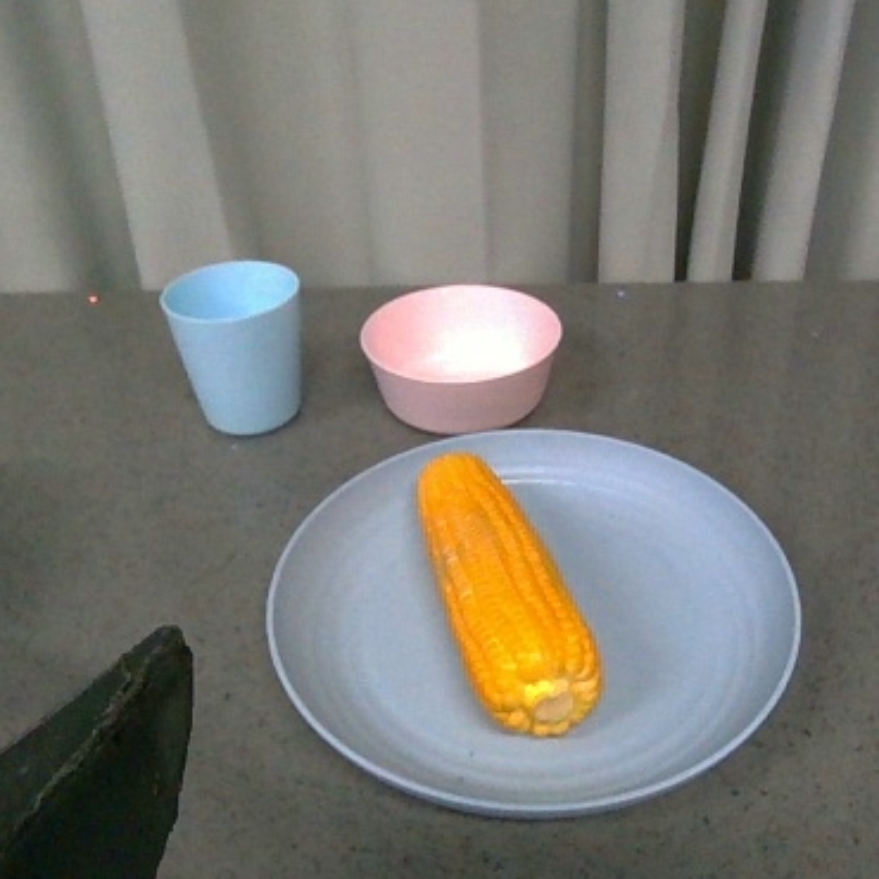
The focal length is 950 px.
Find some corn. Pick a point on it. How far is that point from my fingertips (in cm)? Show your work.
Where the fingertips would meet: pixel (576, 649), depth ≈ 10.0 cm
Corn: pixel (526, 640), depth ≈ 35.1 cm
Forward = object depth - fingertip depth = 35.1 - 10.0 = 25.1 cm
Right of the fingertips ≈ 0.1 cm
Down from the fingertips ≈ 5.3 cm
Distance = √(forward² + right² + down²) = √(25.1² + 0.1² + 5.3²) = 25.7 cm
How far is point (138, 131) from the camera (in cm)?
64.8
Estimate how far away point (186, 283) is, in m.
0.543
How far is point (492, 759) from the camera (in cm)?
36.0
